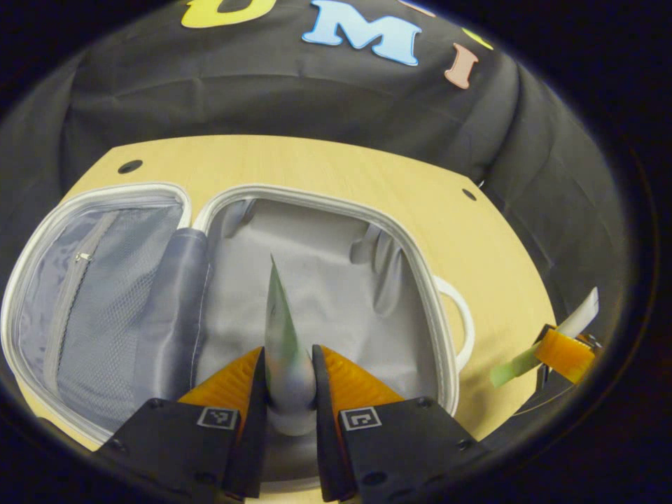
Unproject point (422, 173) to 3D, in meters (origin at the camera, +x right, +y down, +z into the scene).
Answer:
(0.307, -0.299, 0.689)

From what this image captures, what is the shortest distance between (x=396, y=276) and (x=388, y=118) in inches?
30.98

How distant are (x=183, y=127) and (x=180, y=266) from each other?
0.78m

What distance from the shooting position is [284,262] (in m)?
0.28

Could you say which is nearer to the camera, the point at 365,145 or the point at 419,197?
the point at 419,197

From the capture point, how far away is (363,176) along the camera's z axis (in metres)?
0.54

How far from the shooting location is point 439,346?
0.20m

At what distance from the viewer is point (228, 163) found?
0.42m

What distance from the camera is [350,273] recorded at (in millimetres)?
299

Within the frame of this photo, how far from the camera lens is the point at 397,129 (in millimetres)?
773

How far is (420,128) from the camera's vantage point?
777 mm

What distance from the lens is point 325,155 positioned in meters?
0.56

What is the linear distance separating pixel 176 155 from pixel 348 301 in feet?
1.74

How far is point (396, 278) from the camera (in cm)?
27.9

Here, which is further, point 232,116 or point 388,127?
point 388,127

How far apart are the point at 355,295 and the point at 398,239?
0.10m

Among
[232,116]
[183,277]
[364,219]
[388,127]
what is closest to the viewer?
[183,277]

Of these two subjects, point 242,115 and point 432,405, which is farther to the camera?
point 242,115

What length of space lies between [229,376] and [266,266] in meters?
0.18

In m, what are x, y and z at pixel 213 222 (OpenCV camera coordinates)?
(-0.136, -0.039, 0.223)

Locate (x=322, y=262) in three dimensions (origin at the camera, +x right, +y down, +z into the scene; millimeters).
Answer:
(-18, 16, 295)

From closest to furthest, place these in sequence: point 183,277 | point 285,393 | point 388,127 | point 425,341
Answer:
point 285,393 → point 183,277 → point 425,341 → point 388,127

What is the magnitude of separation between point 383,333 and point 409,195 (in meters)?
0.42
